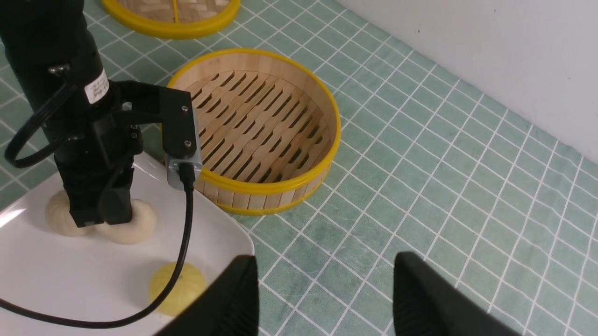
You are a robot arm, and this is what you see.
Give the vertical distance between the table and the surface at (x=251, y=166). 2.6 cm.
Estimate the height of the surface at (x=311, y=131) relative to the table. 2.7 cm.
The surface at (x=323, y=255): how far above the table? 0.0 cm.
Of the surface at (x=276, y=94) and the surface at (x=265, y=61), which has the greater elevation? The surface at (x=265, y=61).
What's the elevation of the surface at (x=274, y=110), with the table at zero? 2.7 cm.
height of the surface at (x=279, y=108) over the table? 2.6 cm.
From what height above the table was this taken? 47.3 cm.
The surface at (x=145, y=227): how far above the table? 3.1 cm.
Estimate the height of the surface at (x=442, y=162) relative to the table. 0.0 cm.
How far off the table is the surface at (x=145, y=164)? 2.3 cm.
